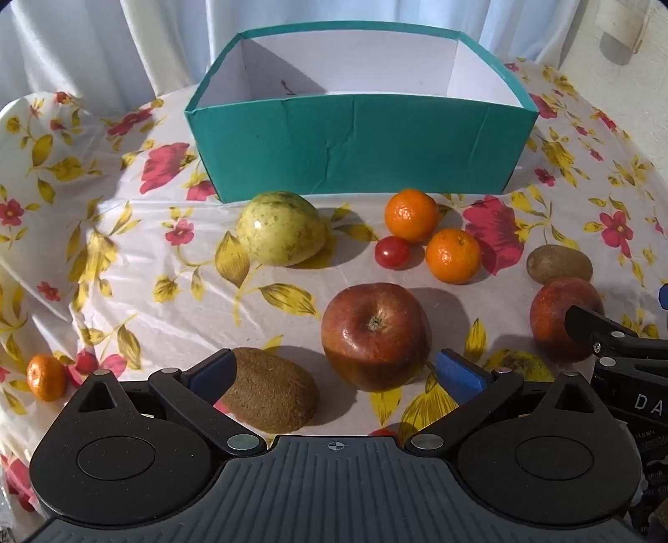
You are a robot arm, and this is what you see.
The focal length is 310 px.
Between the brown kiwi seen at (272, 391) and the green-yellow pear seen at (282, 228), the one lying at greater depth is the green-yellow pear.
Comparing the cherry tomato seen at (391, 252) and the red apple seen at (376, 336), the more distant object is the cherry tomato.
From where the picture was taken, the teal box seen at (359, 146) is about 23.2 cm away.
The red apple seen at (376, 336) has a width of 6.3 cm.
